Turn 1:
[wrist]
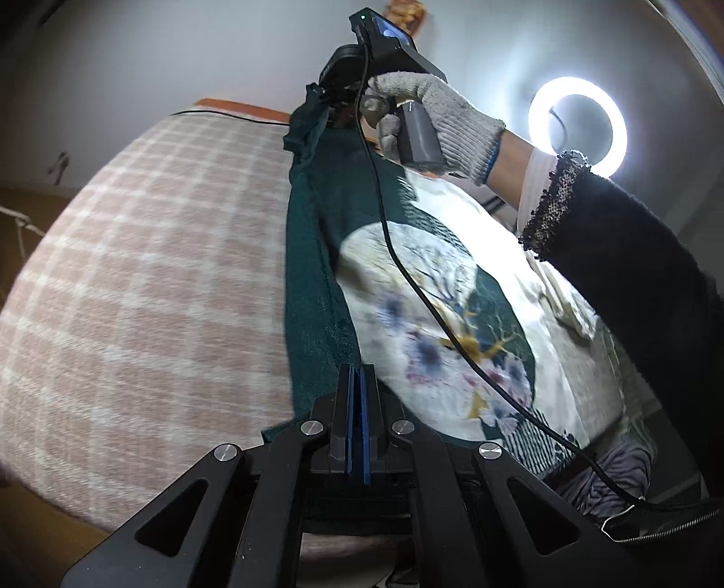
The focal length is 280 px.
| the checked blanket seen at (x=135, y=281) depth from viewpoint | 16 centimeters. |
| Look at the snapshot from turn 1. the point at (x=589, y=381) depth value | 41 centimeters. |
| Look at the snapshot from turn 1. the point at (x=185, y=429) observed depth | 12 centimeters. |
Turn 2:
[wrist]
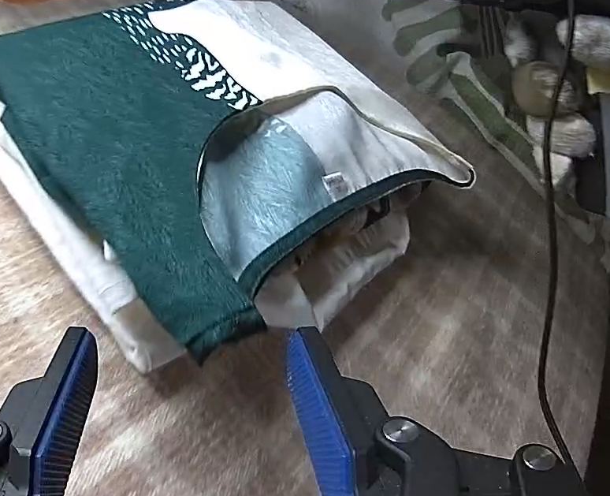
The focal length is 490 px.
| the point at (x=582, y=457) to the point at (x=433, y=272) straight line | 17 centimeters. |
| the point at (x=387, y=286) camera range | 27 centimeters. |
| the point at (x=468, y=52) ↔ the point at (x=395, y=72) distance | 9 centimeters. |
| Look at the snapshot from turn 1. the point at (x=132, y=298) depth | 15 centimeters. |
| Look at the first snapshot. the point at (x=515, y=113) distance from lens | 45 centimeters. |
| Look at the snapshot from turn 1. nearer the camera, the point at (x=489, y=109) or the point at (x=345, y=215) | The point at (x=345, y=215). |
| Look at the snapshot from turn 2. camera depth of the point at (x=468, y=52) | 50 centimeters. |
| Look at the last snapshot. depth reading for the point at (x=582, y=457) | 26 centimeters. |
